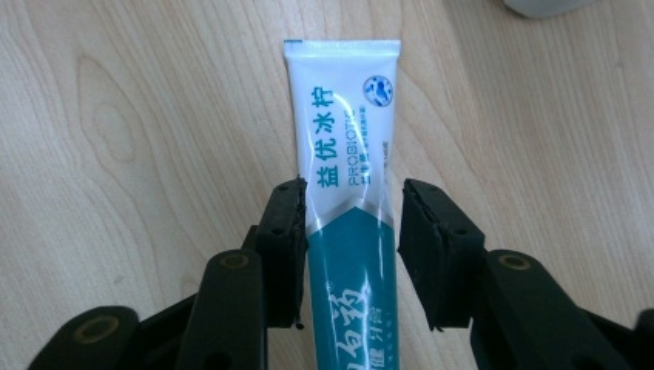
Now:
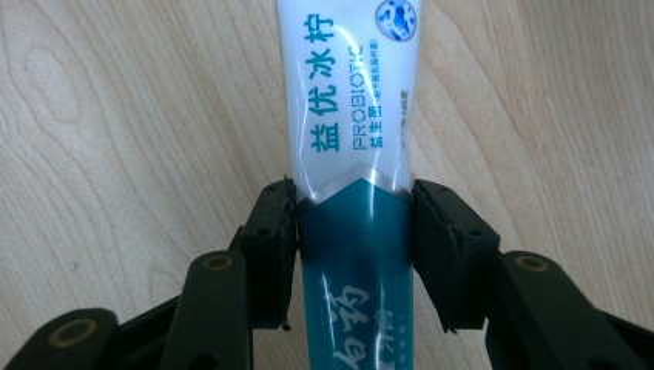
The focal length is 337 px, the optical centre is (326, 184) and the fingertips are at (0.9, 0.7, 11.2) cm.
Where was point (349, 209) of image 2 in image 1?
[345, 230]
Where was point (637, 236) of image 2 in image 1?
[565, 251]
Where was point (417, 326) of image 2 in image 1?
[400, 324]
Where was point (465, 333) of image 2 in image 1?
[450, 332]
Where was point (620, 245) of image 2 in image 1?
[554, 259]
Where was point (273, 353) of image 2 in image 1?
[284, 354]
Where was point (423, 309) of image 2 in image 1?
[403, 311]
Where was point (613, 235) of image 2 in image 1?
[547, 250]
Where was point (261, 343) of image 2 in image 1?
[273, 344]
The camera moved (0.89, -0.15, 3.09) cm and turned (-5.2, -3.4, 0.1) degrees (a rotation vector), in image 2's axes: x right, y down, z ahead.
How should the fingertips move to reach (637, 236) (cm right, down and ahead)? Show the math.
In image 1: (565, 251)
Lens distortion: small
With the camera's turn undone = (565, 251) rotated by (5.2, 3.4, -0.1) degrees = (593, 222)
Shift in x = 593 − 637 = -44 px
Pixels from centre = 593 − 326 = 267 px
Depth = (focal length × move right − pixels from centre × move ahead) ÷ shift = (337 × 0.89 − 267 × 3.09) ÷ (-44) = (299.93 − 825.03) ÷ (-44) = -525.1 ÷ (-44) = 11.9 cm
Right of the camera = (x − centre x) × depth ÷ focal length = (637 − 326) × 11.9 ÷ 337 = 11.0 cm
Down from the camera = (y − centre y) × depth ÷ focal length = (236 − 184) × 11.9 ÷ 337 = 1.8 cm
Offset = (right, down, depth) − fingertips = (11.0, 1.8, 11.9) − (0.9, 0.7, 11.2) = (10.1, 1.1, 0.7) cm
If I closed now, would that point be between the fingertips? no
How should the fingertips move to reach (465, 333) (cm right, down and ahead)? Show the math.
In image 1: (450, 332)
Lens distortion: small
With the camera's turn undone = (450, 332) rotated by (5.2, 3.4, -0.1) degrees = (469, 300)
Shift in y = 300 − 333 = -33 px
Pixels from centre = 300 − 184 = 116 px
Depth = (focal length × move down − pixels from centre × move ahead) ÷ shift = (337 × (-0.15) − 116 × 3.09) ÷ (-33) = (-50.55 − 358.44) ÷ (-33) = -408.99 ÷ (-33) = 12.4 cm
Right of the camera = (x − centre x) × depth ÷ focal length = (465 − 326) × 12.4 ÷ 337 = 5.1 cm
Down from the camera = (y − centre y) × depth ÷ focal length = (333 − 184) × 12.4 ÷ 337 = 5.5 cm
Offset = (right, down, depth) − fingertips = (5.1, 5.5, 12.4) − (0.9, 0.7, 11.2) = (4.2, 4.8, 1.2) cm
If I closed now, would that point be between the fingertips? no
